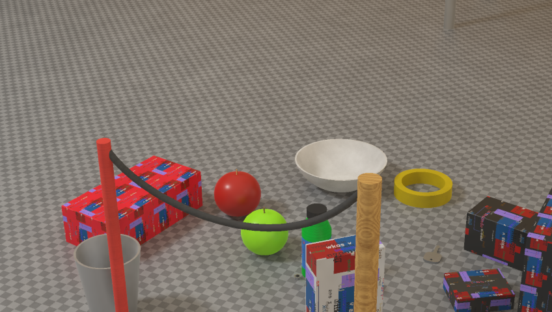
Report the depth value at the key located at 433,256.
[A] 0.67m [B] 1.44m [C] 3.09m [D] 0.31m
[B] 1.44m
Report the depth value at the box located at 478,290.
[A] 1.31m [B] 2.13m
[A] 1.31m
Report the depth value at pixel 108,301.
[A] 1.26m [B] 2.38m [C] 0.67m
[A] 1.26m
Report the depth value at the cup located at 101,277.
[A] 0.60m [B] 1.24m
[B] 1.24m
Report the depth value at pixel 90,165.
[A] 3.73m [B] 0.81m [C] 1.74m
[C] 1.74m
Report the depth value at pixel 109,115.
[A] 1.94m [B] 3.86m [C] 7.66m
[A] 1.94m
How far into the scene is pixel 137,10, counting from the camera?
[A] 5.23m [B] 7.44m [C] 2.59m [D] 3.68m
[C] 2.59m
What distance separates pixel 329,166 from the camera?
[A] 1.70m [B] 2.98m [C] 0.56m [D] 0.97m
[A] 1.70m
